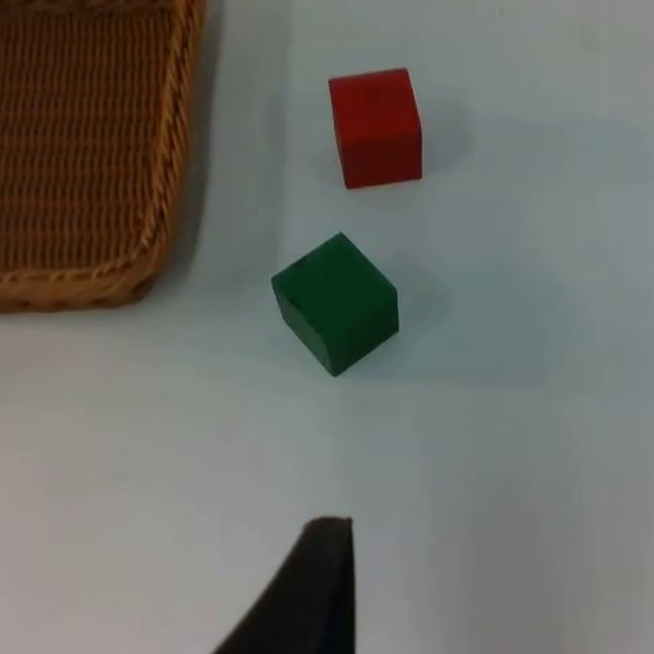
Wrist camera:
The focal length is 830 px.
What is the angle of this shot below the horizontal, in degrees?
61
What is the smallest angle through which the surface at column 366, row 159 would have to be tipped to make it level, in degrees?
87
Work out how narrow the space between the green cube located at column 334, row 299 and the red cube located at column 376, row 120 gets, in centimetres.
6.5
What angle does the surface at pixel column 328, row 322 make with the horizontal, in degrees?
2
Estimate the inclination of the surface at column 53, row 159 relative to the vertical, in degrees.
90
